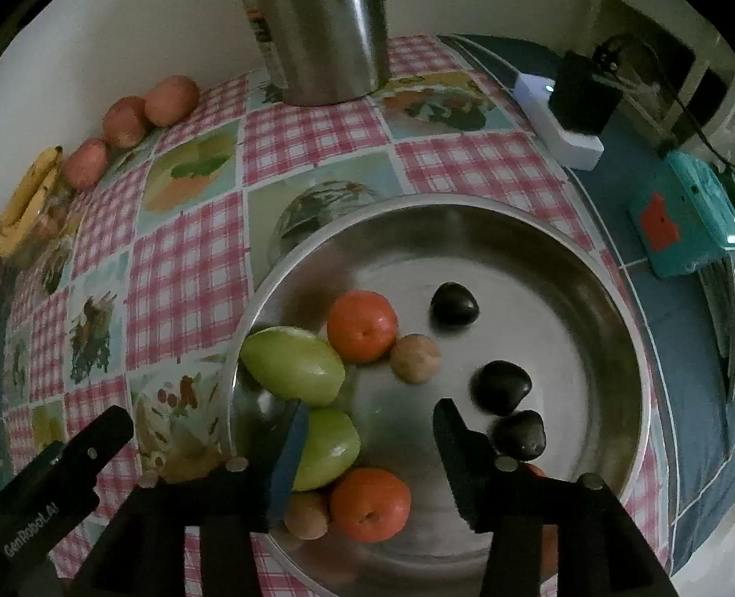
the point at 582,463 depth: 12 cm
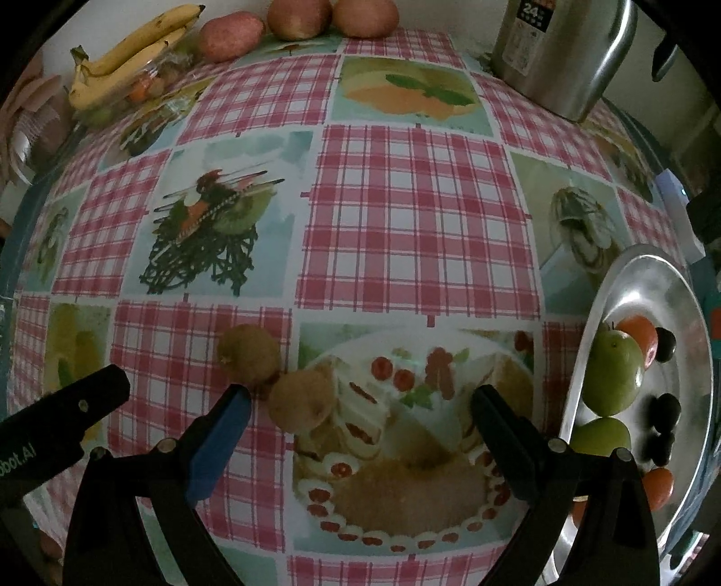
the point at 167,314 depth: 12 cm
